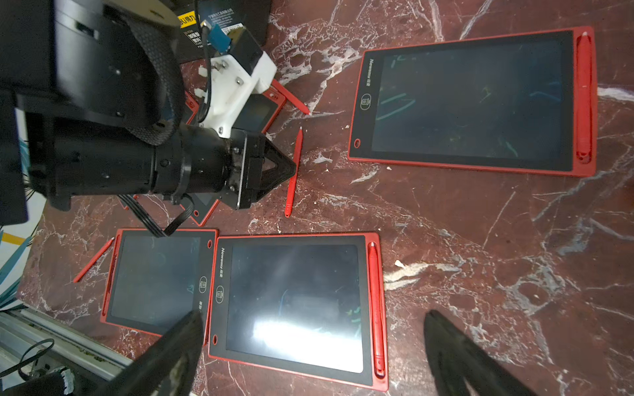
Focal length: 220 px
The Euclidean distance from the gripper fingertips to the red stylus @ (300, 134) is 25 centimetres.
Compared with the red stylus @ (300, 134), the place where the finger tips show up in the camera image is lower.
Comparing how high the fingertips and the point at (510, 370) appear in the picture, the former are higher.
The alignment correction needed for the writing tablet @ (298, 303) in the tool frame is 2 centimetres to the left and 14 centimetres down.
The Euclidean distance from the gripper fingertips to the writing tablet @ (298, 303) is 18 centimetres.
